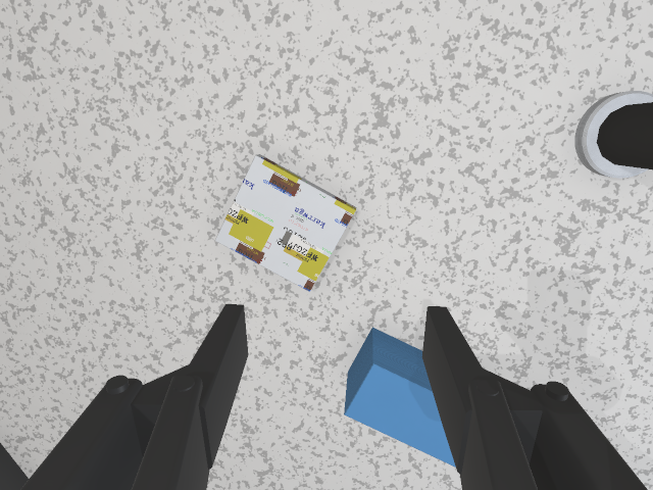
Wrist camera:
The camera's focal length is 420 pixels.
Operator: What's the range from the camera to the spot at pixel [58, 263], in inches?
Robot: It's about 22.5 in away.
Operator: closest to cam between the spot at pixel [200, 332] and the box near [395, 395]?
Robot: The box near [395, 395], it seems.
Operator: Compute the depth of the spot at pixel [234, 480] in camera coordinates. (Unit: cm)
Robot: Somewhere near 63.4 cm.
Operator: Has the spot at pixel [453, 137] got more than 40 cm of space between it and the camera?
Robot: yes
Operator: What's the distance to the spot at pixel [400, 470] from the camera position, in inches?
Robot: Somewhere near 23.7 in.
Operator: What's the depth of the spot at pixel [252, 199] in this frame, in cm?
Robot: It's about 50.0 cm away.
